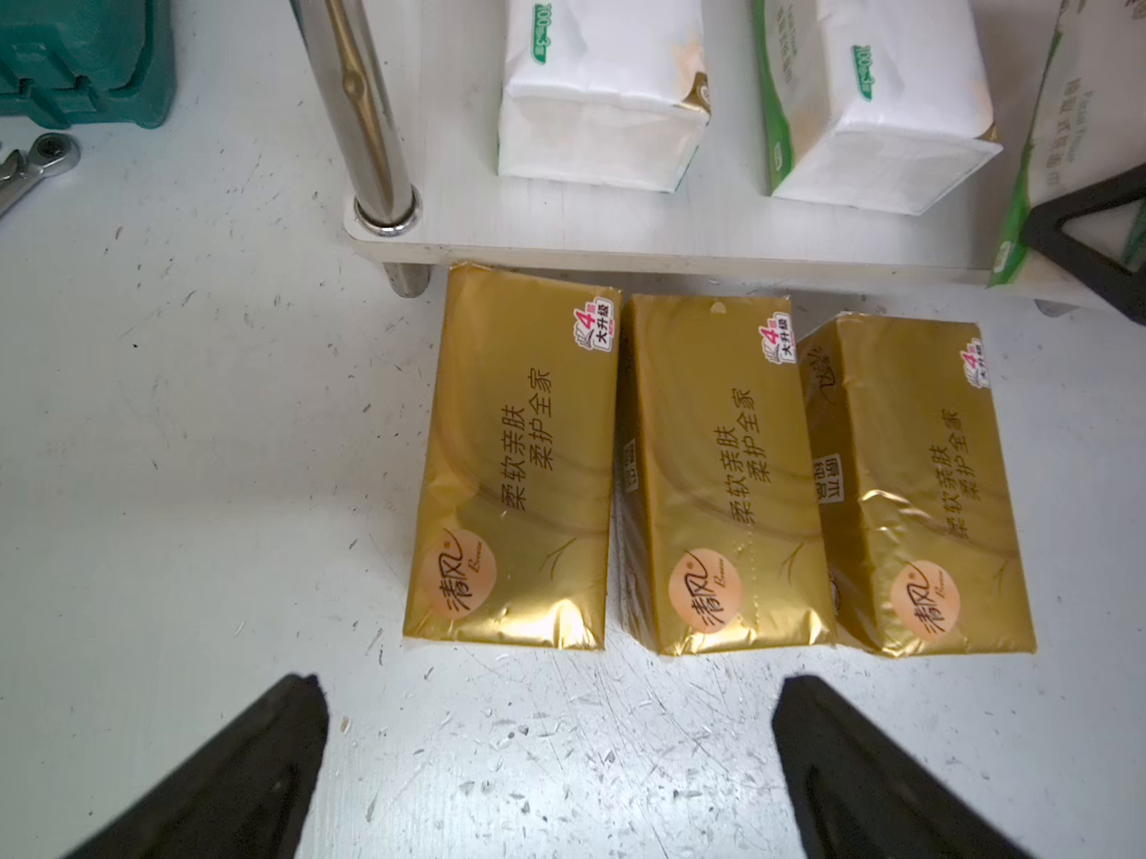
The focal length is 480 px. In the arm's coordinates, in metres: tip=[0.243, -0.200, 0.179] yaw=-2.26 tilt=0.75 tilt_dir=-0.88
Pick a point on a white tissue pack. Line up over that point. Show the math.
White tissue pack: pixel (604, 94)
Going straight down, the gripper lands at: (510, 633)
Gap right in the image: about 0.030 m
Gap up in the image: about 0.195 m
Image right, in the arm's axes = (cos(yaw), sin(yaw)) = (cos(-2.26), sin(-2.26)) = (-0.636, -0.772)
Image up, in the arm's axes = (-sin(yaw), cos(yaw)) = (0.772, -0.636)
Move = gap right * image right + gap up * image up = 0.030 * (-0.636, -0.772) + 0.195 * (0.772, -0.636) = (0.131, -0.147) m
Target = tip + move = (0.243, -0.200) + (0.131, -0.147) = (0.374, -0.347) m
Distance to move = sqrt(0.131^2 + (-0.147)^2) = 0.197 m
Lined up before moving (within 0.02 m)? 0.197 >= 0.02, so no
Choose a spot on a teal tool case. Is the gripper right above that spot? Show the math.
Teal tool case: pixel (64, 64)
Going straight down, the gripper lands at: (510, 633)
Gap right in the image: about -0.232 m
Gap up in the image: about 0.257 m
Image right, in the arm's axes = (cos(yaw), sin(yaw)) = (cos(-2.26), sin(-2.26)) = (-0.636, -0.772)
Image up, in the arm's axes = (-sin(yaw), cos(yaw)) = (0.772, -0.636)
Move = gap right * image right + gap up * image up = -0.232 * (-0.636, -0.772) + 0.257 * (0.772, -0.636) = (0.346, 0.016) m
Target = tip + move = (0.243, -0.200) + (0.346, 0.016) = (0.589, -0.184) m
Distance to move = sqrt(0.346^2 + 0.016^2) = 0.346 m
Lined up (within 0.02 m)? 0.346 >= 0.02, so no
